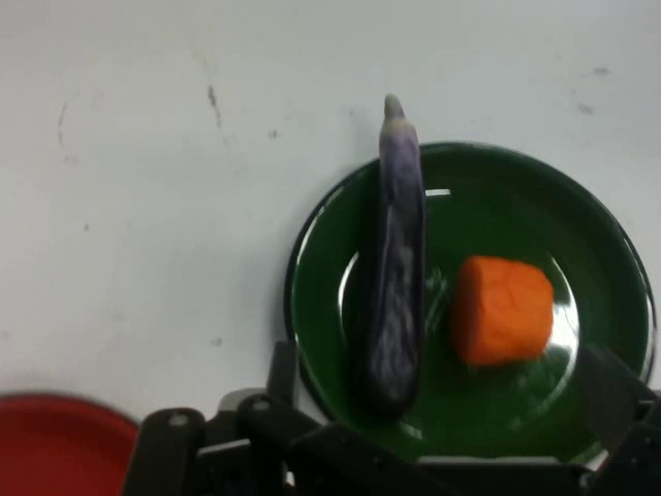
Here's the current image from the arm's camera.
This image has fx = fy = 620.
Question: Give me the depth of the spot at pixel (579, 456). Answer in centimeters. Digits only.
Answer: 34.9

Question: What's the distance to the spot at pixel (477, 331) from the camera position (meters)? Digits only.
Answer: 0.353

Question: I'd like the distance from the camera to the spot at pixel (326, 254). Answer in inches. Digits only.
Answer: 16.3

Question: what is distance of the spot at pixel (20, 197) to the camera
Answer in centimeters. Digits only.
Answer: 45.3

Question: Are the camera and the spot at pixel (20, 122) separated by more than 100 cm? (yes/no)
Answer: no

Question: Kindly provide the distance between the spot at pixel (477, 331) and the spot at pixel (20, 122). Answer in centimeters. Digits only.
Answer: 37.2

